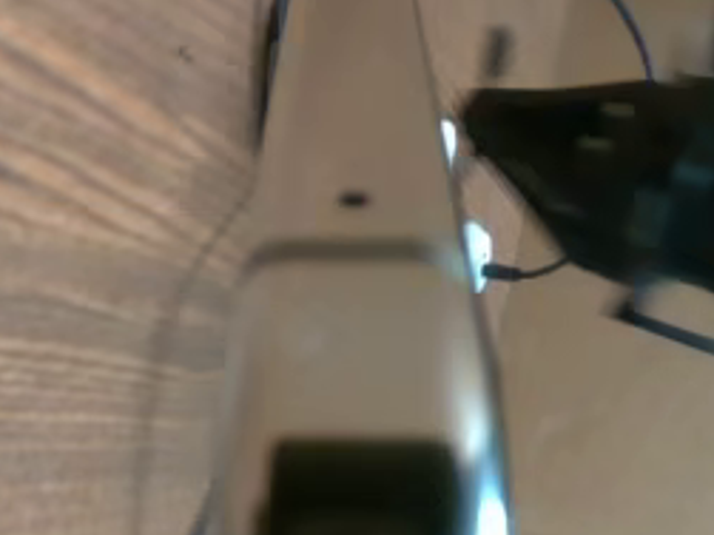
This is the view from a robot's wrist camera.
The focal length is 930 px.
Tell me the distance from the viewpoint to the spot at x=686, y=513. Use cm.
The spot at x=686, y=513 appears at a camera distance of 90.8 cm.
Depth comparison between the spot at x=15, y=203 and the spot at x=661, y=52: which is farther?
Comparing the spot at x=661, y=52 and the spot at x=15, y=203, the more distant object is the spot at x=661, y=52.
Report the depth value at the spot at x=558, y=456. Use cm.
The spot at x=558, y=456 sits 95.3 cm from the camera.
